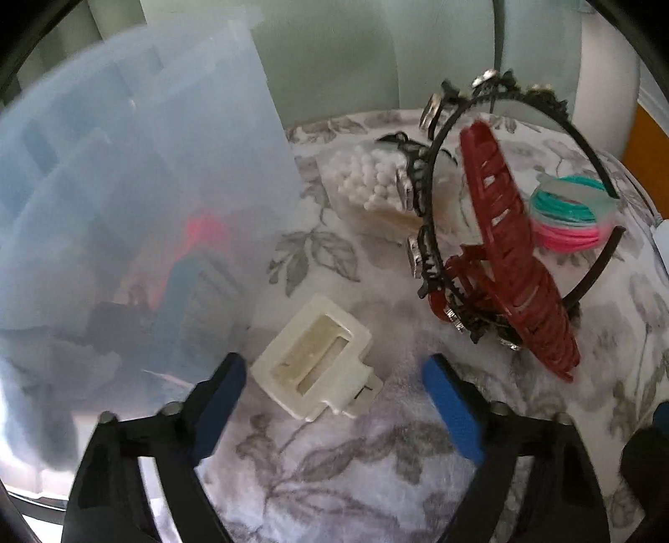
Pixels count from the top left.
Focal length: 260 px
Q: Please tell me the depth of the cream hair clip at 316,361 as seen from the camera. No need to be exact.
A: Looks like 13 cm.
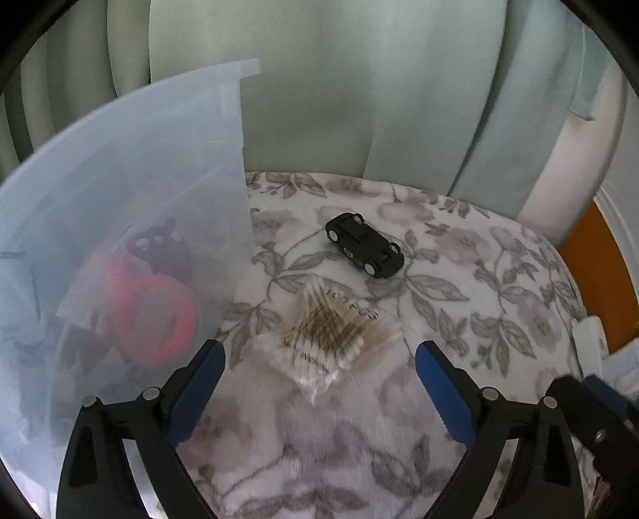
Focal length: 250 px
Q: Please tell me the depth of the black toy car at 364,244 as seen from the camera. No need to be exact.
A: Looks like 21 cm.
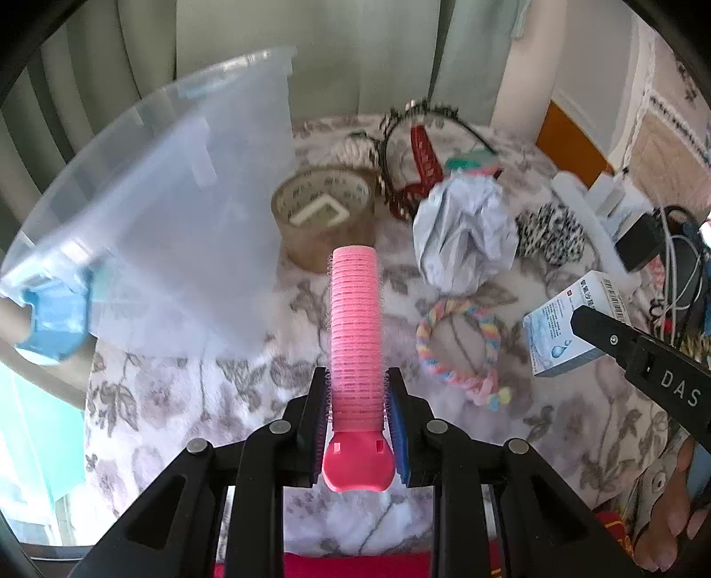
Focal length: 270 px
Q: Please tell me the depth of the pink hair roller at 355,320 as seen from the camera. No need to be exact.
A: Looks like 12 cm.
